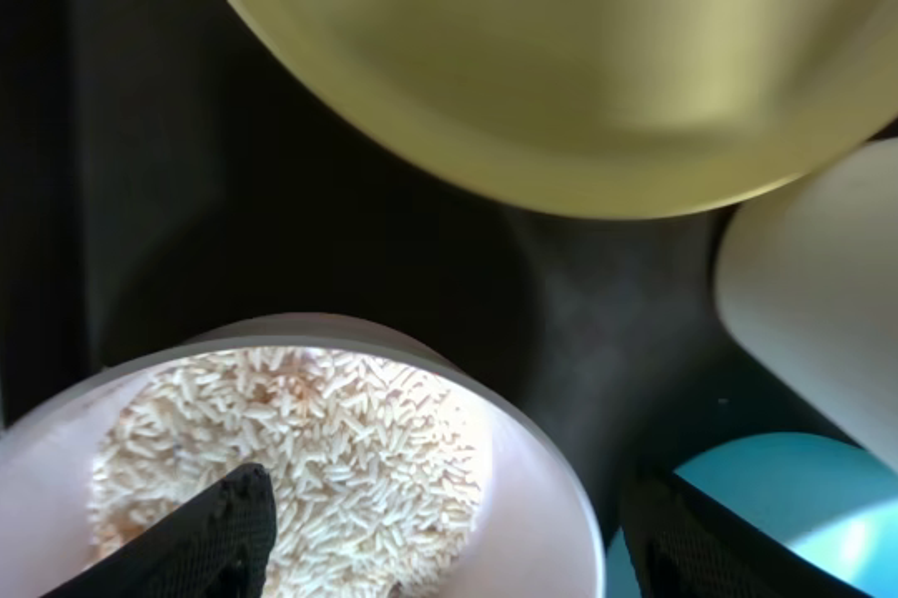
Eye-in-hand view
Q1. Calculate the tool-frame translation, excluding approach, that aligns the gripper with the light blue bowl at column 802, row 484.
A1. 8.4 centimeters right and 2.1 centimeters down

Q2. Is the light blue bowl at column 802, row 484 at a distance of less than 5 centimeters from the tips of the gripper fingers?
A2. no

